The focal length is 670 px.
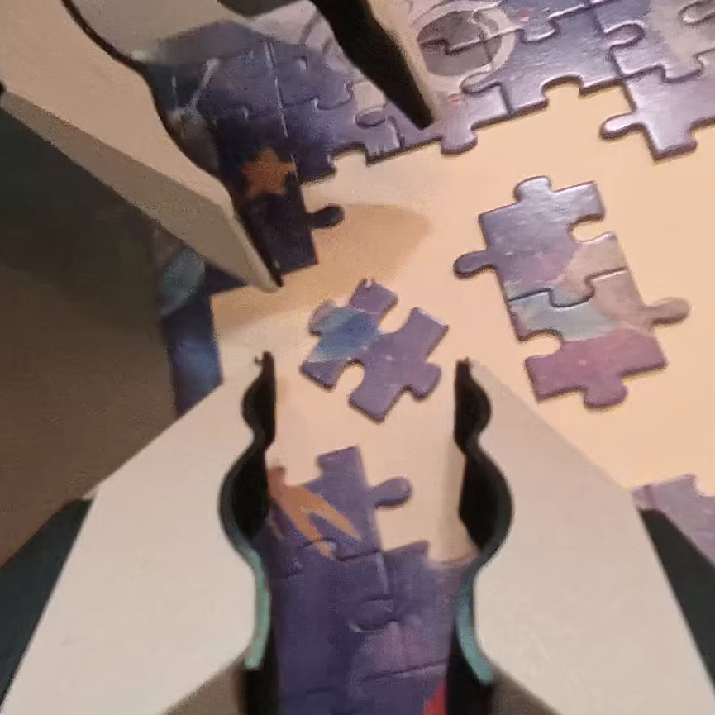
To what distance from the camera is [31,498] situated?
179 mm

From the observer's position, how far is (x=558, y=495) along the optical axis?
93 mm

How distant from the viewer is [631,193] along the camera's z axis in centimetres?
18.0

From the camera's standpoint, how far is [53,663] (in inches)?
2.69

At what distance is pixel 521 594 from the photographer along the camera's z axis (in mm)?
76

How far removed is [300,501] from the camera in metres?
0.164

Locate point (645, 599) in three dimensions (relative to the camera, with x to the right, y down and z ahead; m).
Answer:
(0.034, 0.029, 0.075)

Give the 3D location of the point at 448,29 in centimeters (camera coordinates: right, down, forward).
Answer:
(2.8, -9.7, 21.1)

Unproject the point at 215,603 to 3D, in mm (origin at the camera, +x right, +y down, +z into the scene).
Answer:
(-16, 29, 75)

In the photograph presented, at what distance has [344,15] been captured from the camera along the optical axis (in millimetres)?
158

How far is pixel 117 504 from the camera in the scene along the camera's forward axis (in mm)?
91

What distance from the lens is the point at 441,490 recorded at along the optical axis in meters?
0.159
